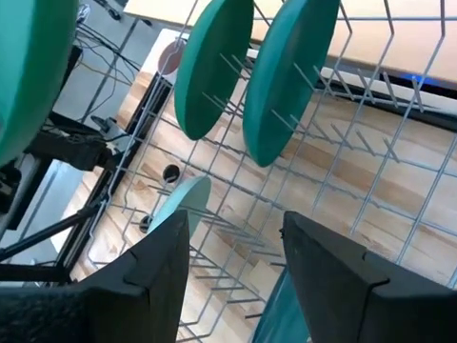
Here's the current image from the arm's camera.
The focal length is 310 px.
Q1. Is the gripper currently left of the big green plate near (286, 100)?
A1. yes

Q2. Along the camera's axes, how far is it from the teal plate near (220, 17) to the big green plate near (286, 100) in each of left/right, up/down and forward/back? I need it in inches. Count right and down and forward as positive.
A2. +4.0, +4.3, +1.4

